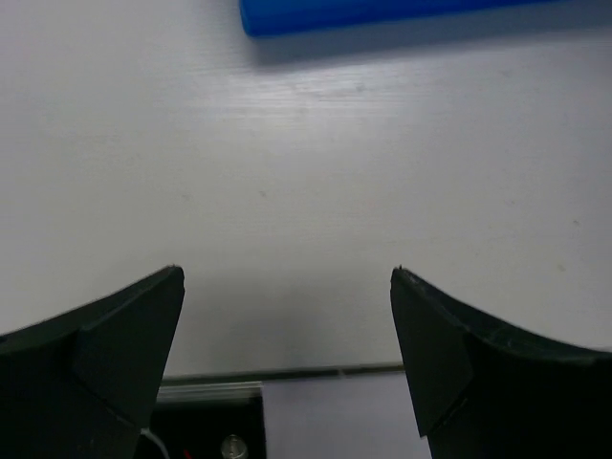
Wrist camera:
What's the range from the camera to the spot at (342, 442)? I need it in inches.
11.3 inches

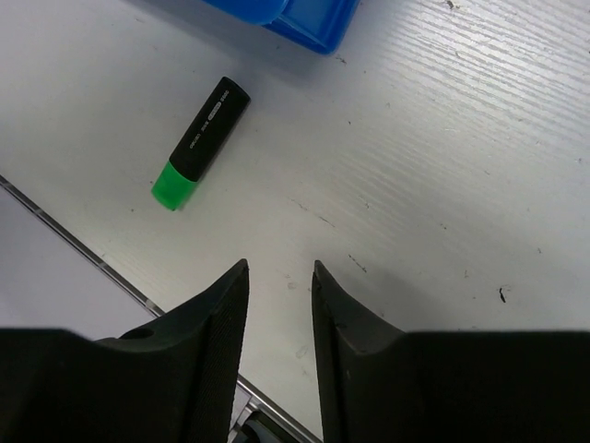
What's the range from the camera to the spot at (567, 51)? I need it in inches.
6.7 inches

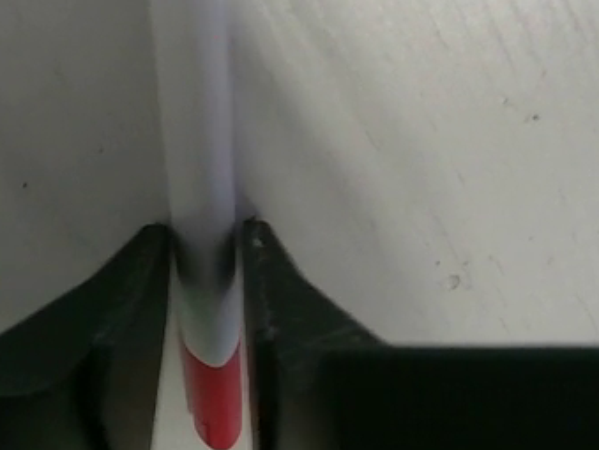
What's the range from the camera to the spot at (386, 34)? I need it in inches.
4.8 inches

